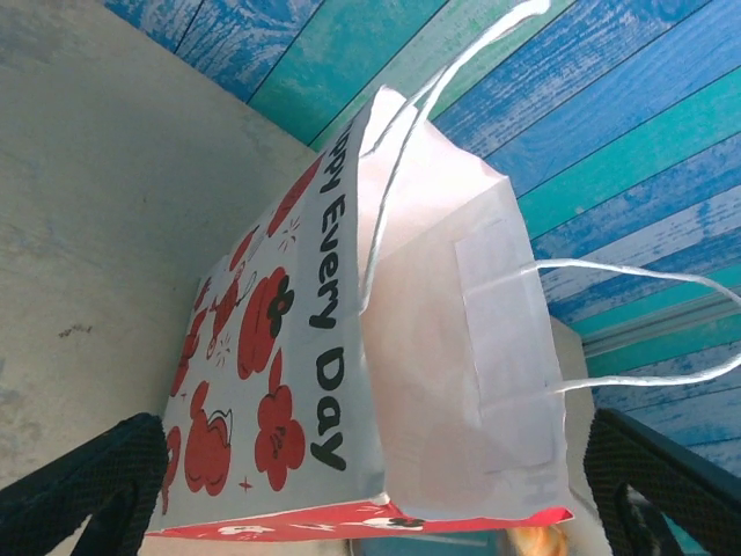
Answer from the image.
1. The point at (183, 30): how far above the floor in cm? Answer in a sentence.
Its height is 2.0 centimetres.
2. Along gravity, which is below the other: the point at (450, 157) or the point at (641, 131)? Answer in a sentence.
It's the point at (450, 157).
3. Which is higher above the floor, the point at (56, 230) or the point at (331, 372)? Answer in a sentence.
It's the point at (331, 372).
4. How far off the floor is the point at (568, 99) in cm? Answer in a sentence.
It's 26.2 centimetres up.
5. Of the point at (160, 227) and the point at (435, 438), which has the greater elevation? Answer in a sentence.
It's the point at (435, 438).
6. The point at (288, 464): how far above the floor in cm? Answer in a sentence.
Its height is 21.0 centimetres.
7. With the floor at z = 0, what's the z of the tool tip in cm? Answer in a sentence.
The tips are 30.0 centimetres up.
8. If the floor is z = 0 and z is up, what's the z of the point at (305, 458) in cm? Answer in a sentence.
It's 22.3 centimetres up.
